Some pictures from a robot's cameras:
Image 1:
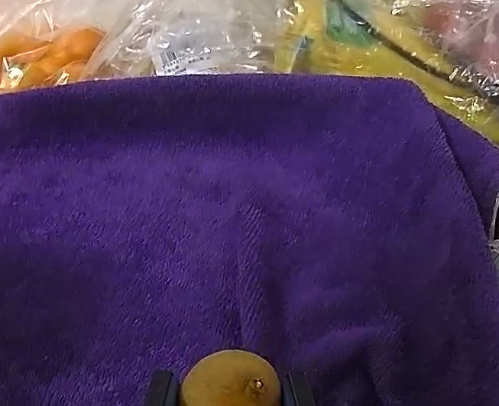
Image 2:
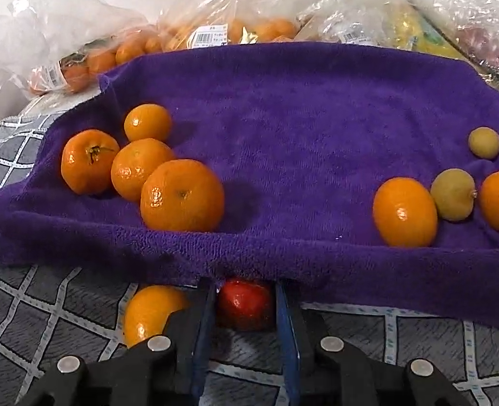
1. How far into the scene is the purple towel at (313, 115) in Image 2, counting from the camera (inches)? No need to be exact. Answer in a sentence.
The purple towel at (313, 115) in Image 2 sits 8 inches from the camera.
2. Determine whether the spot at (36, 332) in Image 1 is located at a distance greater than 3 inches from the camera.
Yes
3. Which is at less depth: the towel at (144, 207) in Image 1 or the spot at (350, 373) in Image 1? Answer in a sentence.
Looking at the towel at (144, 207) in Image 1 and the spot at (350, 373) in Image 1, what sits nearer the lens is the spot at (350, 373) in Image 1.
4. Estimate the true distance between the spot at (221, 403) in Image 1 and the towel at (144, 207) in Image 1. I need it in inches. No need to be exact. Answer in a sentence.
The estimated distance from the towel at (144, 207) in Image 1 to the spot at (221, 403) in Image 1 is 4 inches.
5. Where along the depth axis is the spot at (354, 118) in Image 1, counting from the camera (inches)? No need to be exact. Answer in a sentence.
Along the camera's viewing axis, the spot at (354, 118) in Image 1 is 8 inches out.
